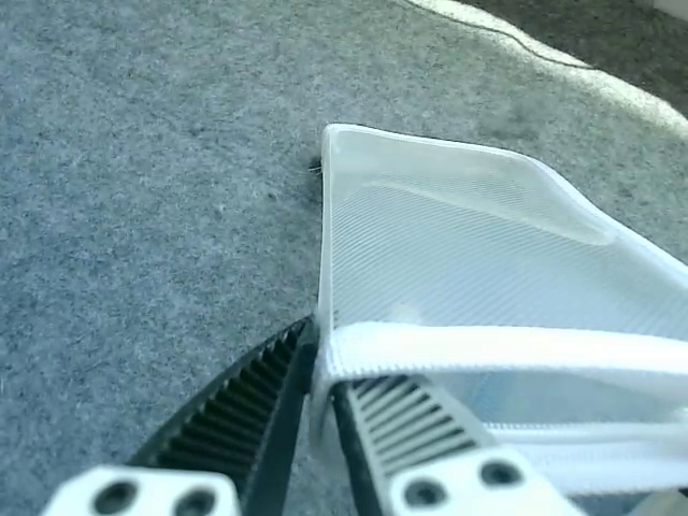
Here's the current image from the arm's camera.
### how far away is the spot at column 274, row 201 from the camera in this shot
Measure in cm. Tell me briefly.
I'd estimate 27 cm.

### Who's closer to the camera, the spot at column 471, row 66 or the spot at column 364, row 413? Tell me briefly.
The spot at column 364, row 413, by the look of it.

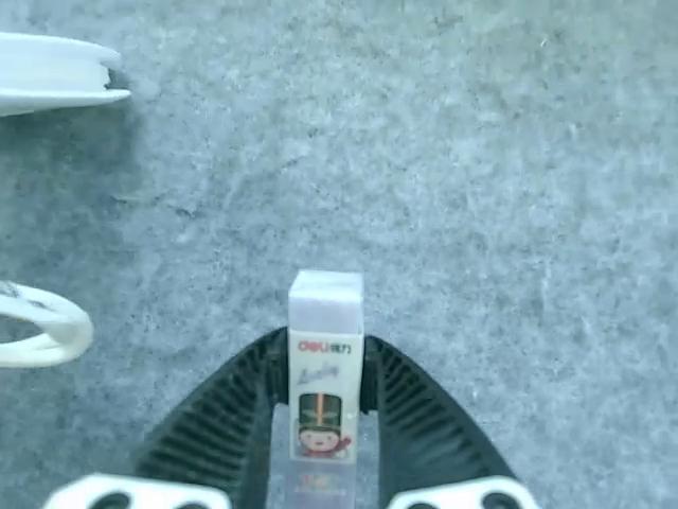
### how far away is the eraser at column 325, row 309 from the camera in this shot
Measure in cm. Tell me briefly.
I'd estimate 11 cm.

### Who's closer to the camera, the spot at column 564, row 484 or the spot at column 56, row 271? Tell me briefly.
The spot at column 564, row 484, by the look of it.

